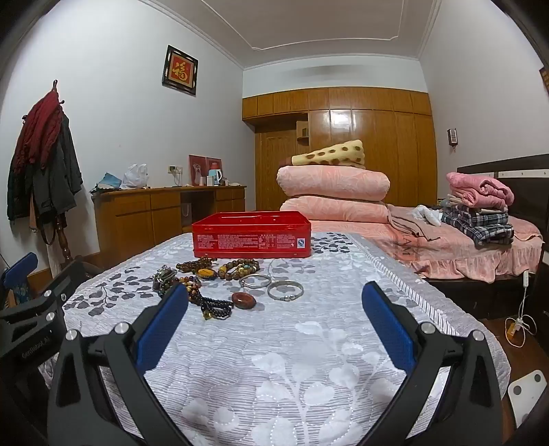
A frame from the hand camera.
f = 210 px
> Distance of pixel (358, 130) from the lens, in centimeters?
about 308.1 centimeters
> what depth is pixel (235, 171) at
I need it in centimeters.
about 367.1 centimeters
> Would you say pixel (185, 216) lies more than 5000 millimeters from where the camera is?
nope
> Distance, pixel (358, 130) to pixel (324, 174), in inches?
about 103.4 inches
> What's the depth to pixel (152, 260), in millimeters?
about 381 millimeters
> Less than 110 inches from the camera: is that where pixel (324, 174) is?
yep
